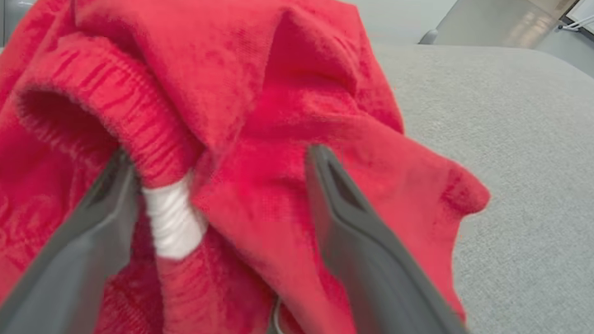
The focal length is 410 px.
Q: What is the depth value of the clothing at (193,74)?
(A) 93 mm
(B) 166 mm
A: A
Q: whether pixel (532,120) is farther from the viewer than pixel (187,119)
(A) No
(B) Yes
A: B
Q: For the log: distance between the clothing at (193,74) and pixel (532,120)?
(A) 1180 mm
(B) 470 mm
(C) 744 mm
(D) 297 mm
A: B
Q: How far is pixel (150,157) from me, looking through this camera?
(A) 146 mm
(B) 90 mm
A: B
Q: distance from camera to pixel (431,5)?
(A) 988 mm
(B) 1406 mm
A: A
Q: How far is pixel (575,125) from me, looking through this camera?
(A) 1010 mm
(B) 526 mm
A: B
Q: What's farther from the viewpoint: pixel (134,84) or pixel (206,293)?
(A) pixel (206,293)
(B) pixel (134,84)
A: A
